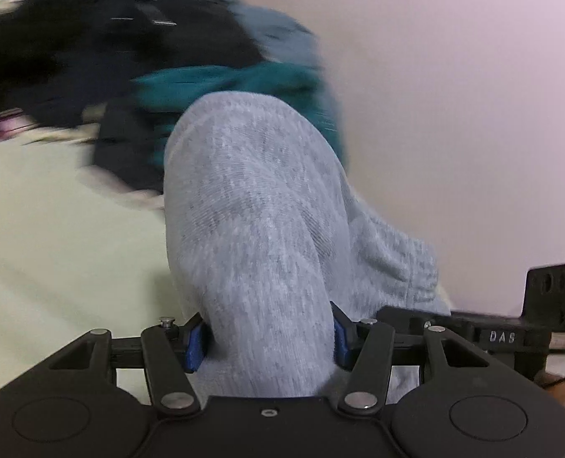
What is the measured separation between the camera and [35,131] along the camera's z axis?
361 mm

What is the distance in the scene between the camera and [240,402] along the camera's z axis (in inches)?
2.39

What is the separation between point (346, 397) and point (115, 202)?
1.398 feet

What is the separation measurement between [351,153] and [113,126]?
76.6 cm

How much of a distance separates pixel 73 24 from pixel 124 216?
1.162 feet

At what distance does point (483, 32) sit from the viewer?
0.641 m

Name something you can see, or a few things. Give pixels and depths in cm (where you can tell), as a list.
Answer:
- bedsheet (45, 251): 28.5 cm
- sweatpants (258, 243)
- wall (462, 77): 73.2 cm

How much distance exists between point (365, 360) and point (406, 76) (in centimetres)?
97.7

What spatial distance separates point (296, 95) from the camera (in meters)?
0.619

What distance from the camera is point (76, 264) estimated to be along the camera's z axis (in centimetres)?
30.3

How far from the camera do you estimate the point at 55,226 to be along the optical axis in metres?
0.313

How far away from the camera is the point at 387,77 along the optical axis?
860mm

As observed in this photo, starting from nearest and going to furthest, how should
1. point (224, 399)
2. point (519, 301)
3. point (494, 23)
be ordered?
point (224, 399), point (494, 23), point (519, 301)

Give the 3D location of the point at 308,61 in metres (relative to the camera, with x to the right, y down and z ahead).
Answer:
(0.073, -0.441, 0.733)

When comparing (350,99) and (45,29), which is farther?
(350,99)

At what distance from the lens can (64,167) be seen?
0.376m

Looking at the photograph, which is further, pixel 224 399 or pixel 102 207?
pixel 102 207

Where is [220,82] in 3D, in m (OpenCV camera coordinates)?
(-0.105, -0.254, 0.488)
